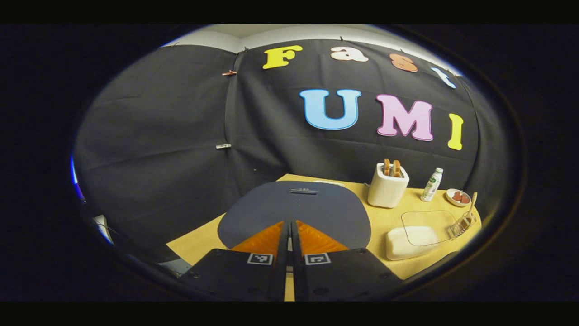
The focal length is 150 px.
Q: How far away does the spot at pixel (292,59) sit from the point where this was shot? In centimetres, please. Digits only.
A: 64.1
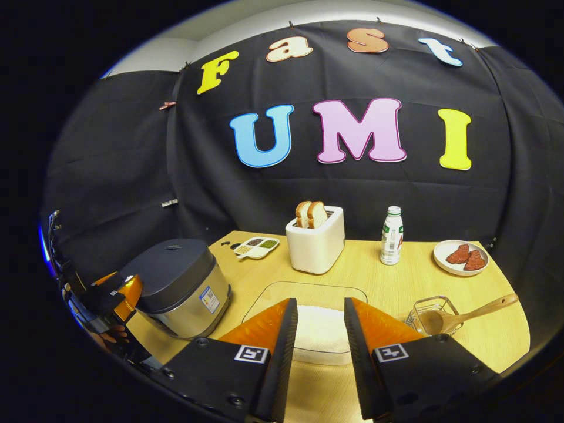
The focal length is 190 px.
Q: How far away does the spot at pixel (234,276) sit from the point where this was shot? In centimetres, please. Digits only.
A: 56.4
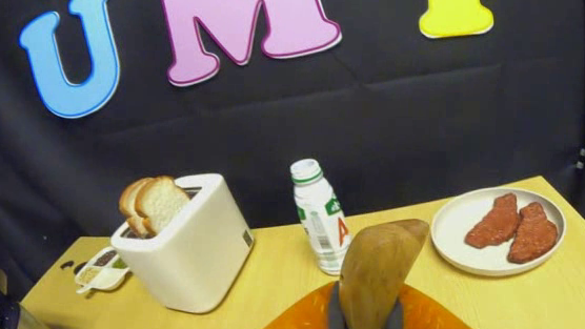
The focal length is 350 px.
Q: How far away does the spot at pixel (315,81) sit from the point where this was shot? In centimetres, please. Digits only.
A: 62.6
